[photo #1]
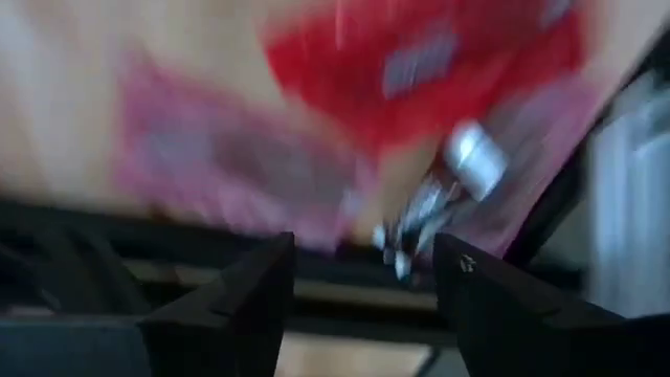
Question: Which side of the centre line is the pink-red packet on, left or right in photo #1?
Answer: left

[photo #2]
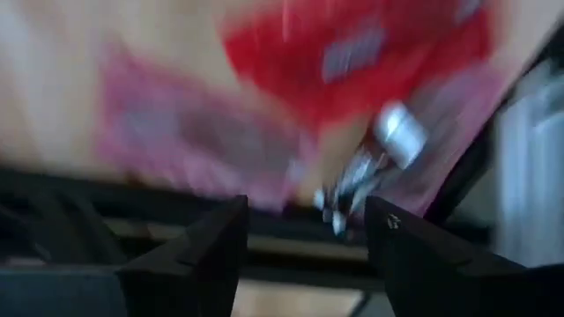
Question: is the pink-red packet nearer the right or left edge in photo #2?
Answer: left

